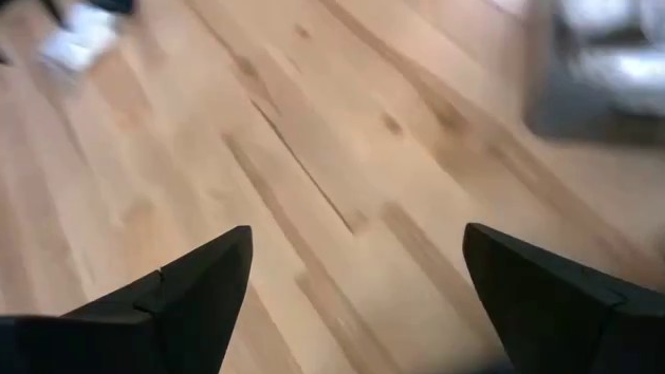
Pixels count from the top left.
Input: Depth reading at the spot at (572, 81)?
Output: 268 mm.
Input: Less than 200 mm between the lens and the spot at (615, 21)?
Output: No.
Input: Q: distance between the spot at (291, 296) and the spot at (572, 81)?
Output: 277 mm.
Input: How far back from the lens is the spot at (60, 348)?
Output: 39 mm.
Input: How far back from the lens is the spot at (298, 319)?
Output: 258 mm.
